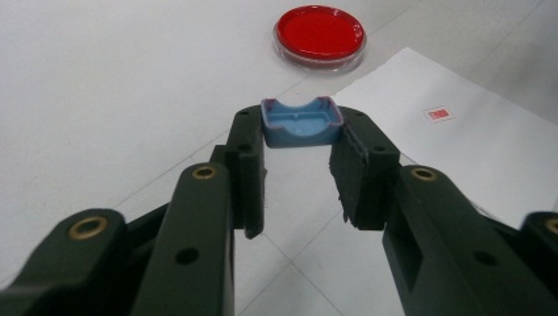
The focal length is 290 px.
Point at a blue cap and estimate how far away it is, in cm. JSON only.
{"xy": [300, 121], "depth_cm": 8.6}
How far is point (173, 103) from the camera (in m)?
0.211
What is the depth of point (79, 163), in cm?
18.0
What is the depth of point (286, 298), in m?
0.141
